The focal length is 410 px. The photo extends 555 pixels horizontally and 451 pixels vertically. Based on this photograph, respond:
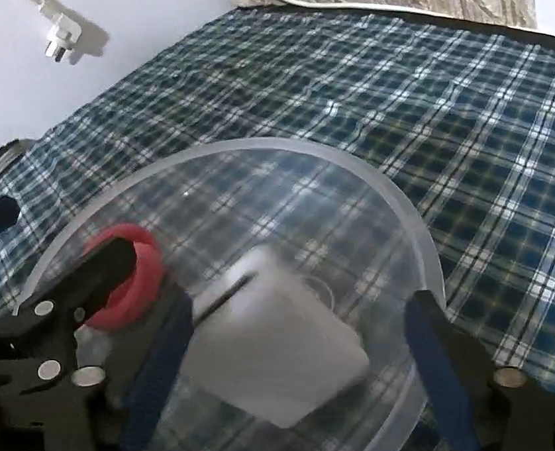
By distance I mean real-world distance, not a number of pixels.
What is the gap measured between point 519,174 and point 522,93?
97 millimetres

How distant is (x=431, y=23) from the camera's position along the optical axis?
37.5 cm

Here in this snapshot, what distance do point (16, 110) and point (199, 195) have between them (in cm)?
32.8

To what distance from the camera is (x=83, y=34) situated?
1.439 feet

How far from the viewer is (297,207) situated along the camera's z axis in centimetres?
24.5

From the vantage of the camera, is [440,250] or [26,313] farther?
[440,250]

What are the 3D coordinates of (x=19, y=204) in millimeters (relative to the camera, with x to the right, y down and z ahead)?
(-255, -15, 345)

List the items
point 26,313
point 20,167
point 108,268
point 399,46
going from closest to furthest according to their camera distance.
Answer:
point 26,313
point 108,268
point 399,46
point 20,167

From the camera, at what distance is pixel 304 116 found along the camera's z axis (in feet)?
1.017

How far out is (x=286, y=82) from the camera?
1.162 feet

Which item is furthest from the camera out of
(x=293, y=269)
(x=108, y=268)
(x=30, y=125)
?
(x=30, y=125)

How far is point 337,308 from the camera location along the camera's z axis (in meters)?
0.191

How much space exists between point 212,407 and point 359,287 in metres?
0.091

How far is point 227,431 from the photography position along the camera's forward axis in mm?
163

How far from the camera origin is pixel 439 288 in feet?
0.480

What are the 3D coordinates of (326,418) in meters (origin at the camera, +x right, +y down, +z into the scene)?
(0.020, 0.081, 0.156)

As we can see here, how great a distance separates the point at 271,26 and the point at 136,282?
0.382 m

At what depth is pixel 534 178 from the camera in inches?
8.12

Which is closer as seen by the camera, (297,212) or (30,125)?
(297,212)

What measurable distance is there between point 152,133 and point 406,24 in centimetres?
28.7

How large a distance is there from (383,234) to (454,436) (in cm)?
14.7

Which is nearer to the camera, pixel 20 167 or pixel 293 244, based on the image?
pixel 293 244

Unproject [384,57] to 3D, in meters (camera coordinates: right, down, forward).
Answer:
(0.098, -0.154, 0.344)
